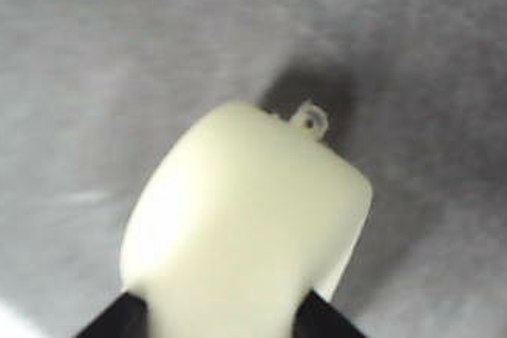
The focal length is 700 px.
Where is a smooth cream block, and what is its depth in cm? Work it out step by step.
Position in the image: (249, 216)
Edges: (127, 229), (299, 303)
Apparent size = sqrt((299 - 127)**2 + (303 - 229)**2) = 187 px
Real size ~ 3.2 cm
Distance = focal length * real size / apparent size = 700 * 3.2 / 187 = 12.0 cm
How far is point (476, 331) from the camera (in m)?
0.147
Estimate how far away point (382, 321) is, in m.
0.151
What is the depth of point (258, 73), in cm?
14.5
